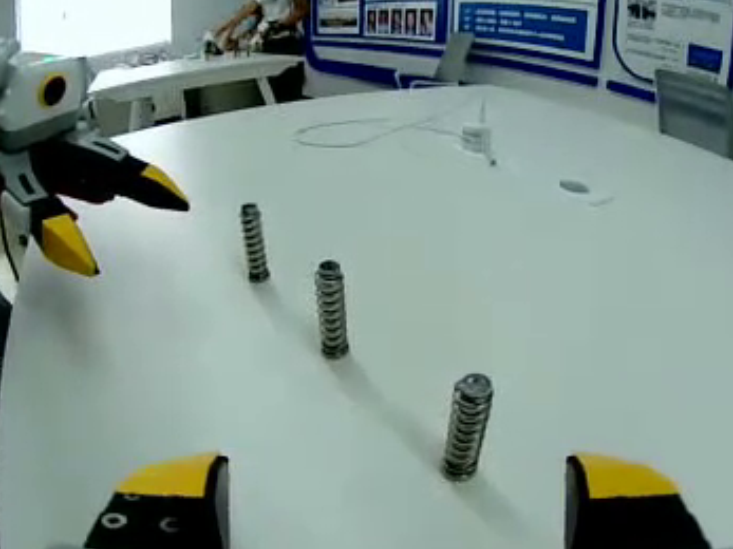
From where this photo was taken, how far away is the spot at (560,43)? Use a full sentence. The distance between the lens and the spot at (560,43) is 204.8 cm.
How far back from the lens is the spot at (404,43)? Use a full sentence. The spot at (404,43) sits 315.4 cm from the camera.
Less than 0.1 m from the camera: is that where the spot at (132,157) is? Nope
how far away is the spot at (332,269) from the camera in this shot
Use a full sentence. From the viewpoint of this photo, the spot at (332,269) is 23.5 cm away.
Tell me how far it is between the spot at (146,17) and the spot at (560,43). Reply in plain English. Straight-line distance, the spot at (146,17) to the spot at (560,43): 376.8 cm.
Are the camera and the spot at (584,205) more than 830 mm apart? Nope
